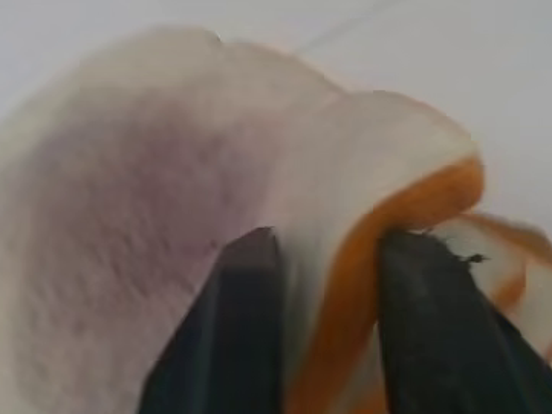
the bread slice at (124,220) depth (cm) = 13.0
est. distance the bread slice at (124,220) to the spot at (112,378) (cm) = 3.4
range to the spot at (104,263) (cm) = 12.5
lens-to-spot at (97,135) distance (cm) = 14.8
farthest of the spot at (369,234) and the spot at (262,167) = spot at (262,167)
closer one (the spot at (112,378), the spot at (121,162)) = spot at (112,378)
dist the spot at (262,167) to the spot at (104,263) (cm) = 3.8
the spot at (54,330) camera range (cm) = 11.8
